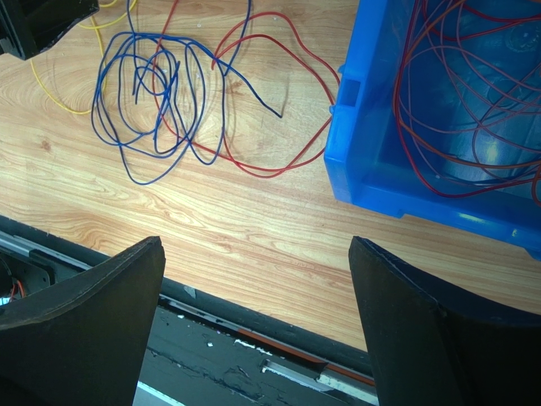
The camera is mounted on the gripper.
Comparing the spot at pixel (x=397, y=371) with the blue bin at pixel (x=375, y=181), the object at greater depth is the blue bin at pixel (x=375, y=181).
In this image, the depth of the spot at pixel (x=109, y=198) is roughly 39.6 cm.
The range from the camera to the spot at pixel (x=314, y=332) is 33.0 cm.
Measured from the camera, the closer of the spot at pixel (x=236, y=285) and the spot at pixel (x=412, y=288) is the spot at pixel (x=412, y=288).
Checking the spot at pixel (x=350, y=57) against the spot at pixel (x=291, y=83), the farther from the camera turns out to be the spot at pixel (x=291, y=83).
